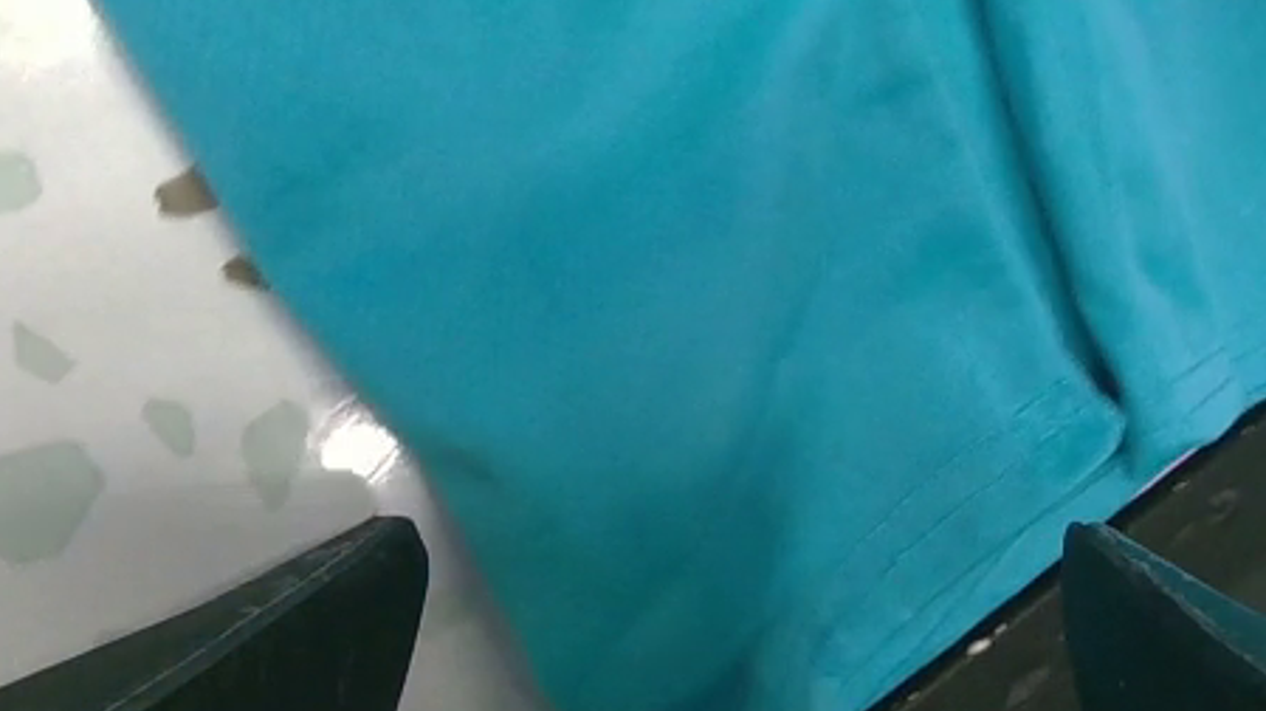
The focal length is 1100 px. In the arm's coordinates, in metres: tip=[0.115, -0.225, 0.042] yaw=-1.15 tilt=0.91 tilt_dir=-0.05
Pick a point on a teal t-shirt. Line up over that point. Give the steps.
Teal t-shirt: pixel (771, 105)
Spot straight below the gripper: (660, 515)
Offset right in the picture ≈ 0.020 m
Offset up in the picture ≈ 0.064 m
Picture right, in the arm's axes = (cos(yaw), sin(yaw)) = (cos(-1.15), sin(-1.15)) = (0.408, -0.913)
Picture up, in the arm's axes = (-sin(yaw), cos(yaw)) = (0.913, 0.408)
Move = offset right × picture right + offset up × picture up = 0.020 × (0.408, -0.913) + 0.064 × (0.913, 0.408) = (0.067, 0.008) m
New position = tip + move = (0.115, -0.225) + (0.067, 0.008) = (0.182, -0.217) m
Length of the move = √(0.067² + 0.008²) = 0.067 m
Lined up before the move (within 0.02 m)? 0.067 ≥ 0.02, so no
